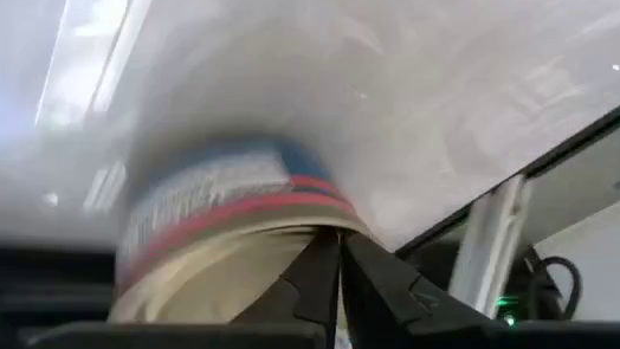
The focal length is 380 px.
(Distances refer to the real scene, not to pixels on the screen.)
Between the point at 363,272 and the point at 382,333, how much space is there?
13 millimetres

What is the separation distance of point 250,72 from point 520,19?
0.263ft

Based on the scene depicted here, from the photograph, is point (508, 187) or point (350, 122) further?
point (508, 187)

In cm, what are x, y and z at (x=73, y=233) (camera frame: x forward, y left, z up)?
(15.5, 9.7, -2.4)

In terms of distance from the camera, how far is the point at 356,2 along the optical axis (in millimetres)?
97

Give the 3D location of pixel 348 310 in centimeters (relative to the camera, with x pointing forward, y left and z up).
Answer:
(9.1, -0.9, -3.2)

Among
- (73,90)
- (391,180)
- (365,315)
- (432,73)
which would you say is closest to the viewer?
(365,315)

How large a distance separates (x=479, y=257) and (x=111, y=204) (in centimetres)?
17.6

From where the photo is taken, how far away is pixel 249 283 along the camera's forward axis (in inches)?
4.45

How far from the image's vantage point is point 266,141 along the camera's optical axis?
0.425 feet

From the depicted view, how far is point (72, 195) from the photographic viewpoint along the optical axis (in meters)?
0.135

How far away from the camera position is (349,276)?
0.087 metres

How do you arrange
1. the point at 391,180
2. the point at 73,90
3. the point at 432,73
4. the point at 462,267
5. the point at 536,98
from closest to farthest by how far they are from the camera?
the point at 73,90 < the point at 432,73 < the point at 536,98 < the point at 391,180 < the point at 462,267

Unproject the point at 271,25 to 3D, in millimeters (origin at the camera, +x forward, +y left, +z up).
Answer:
(97, 10, 38)

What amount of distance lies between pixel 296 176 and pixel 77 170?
7.4 cm

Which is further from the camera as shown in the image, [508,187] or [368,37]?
[508,187]

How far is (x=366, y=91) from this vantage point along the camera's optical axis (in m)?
0.124

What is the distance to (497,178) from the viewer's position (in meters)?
0.192

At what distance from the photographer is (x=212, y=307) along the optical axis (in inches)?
4.44

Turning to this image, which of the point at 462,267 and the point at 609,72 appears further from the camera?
the point at 462,267

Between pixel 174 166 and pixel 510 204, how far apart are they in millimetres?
165

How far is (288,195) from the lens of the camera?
0.346 feet
